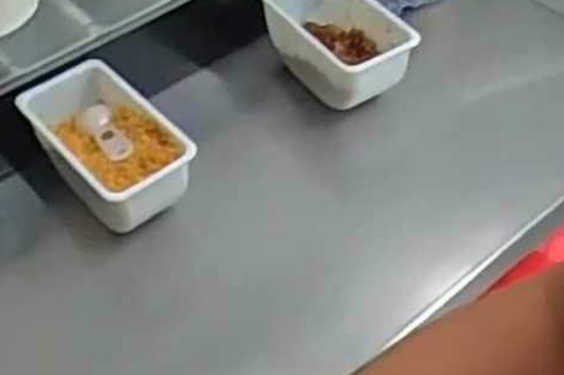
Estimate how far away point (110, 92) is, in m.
0.615
